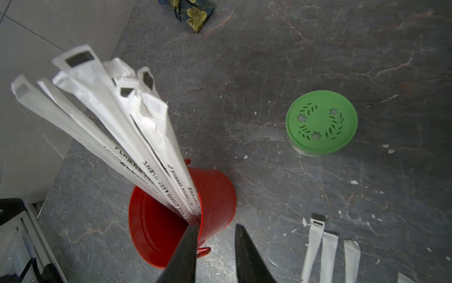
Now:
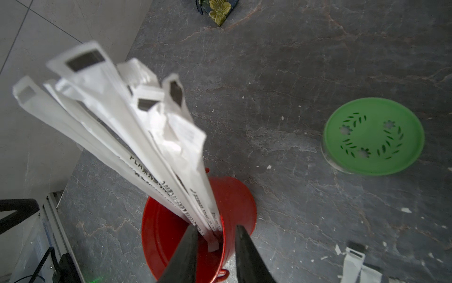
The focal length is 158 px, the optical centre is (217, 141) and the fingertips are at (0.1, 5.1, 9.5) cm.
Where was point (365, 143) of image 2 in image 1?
[317, 128]
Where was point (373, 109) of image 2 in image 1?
[321, 99]
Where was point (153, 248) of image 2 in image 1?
[142, 240]
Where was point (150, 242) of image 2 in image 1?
[139, 233]
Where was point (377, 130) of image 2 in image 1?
[325, 116]
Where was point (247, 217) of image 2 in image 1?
[228, 202]
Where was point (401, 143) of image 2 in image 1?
[342, 126]
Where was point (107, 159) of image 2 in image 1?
[94, 149]
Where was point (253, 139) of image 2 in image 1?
[231, 133]
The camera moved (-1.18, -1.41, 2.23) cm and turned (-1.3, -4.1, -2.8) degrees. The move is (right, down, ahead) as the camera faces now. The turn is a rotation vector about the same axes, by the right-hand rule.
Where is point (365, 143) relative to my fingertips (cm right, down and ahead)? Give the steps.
Match in image 1: (317, 128)
Lens distortion: small
Corrected for the turn = (317, 128) rotated by (1.3, 4.1, 2.8) degrees = (334, 129)
Shift in x = 334 - 365 = -31 px
Pixels from centre = 334 - 217 = 117 px
Depth = (focal length * move right - pixels from centre * move ahead) / shift = (158 * (-1.18) - 117 * 2.23) / (-31) = (-186.44 - 260.91) / (-31) = -447.35 / (-31) = 14.4 cm
Right of the camera = (x - centre x) * depth / focal length = (365 - 217) * 14.4 / 158 = 13.5 cm
Down from the camera = (y - centre y) * depth / focal length = (143 - 141) * 14.4 / 158 = 0.2 cm
Offset = (right, down, depth) - fingertips = (13.5, 0.2, 14.4) - (0.1, 5.1, 9.5) = (13.4, -4.9, 4.9) cm
Between the fingers? no
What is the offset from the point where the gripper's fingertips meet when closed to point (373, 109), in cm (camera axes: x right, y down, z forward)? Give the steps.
Match in image 1: (321, 99)
Lens distortion: small
Corrected for the turn = (321, 99) rotated by (1.3, 4.1, 2.8) degrees = (341, 99)
Shift in x = 341 - 373 = -32 px
Pixels from centre = 341 - 217 = 124 px
Depth = (focal length * move right - pixels from centre * move ahead) / shift = (158 * (-1.18) - 124 * 2.23) / (-32) = (-186.44 - 276.52) / (-32) = -462.96 / (-32) = 14.5 cm
Right of the camera = (x - centre x) * depth / focal length = (373 - 217) * 14.5 / 158 = 14.3 cm
Down from the camera = (y - centre y) * depth / focal length = (109 - 141) * 14.5 / 158 = -2.9 cm
Offset = (right, down, depth) - fingertips = (14.3, -2.9, 14.5) - (0.1, 5.1, 9.5) = (14.2, -8.0, 5.0) cm
Between the fingers? no
